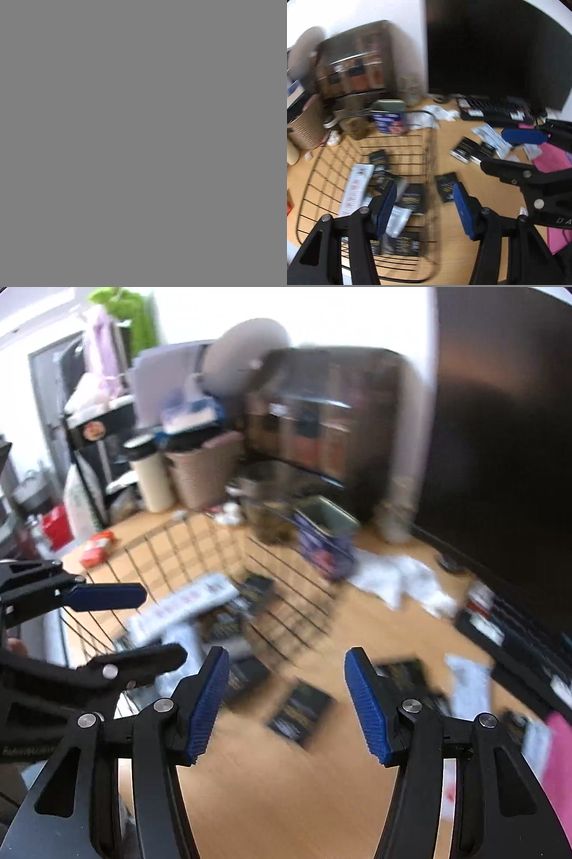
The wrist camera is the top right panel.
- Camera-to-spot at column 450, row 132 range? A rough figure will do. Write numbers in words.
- fifteen inches
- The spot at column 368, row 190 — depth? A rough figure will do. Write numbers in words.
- ten inches
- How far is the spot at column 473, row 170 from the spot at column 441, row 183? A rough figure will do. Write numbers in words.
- three inches
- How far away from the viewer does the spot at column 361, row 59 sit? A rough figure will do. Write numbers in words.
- ten inches
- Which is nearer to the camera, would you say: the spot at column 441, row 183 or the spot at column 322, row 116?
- the spot at column 441, row 183
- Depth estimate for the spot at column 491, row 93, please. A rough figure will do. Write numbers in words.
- thirteen inches
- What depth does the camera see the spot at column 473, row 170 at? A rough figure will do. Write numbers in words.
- eleven inches
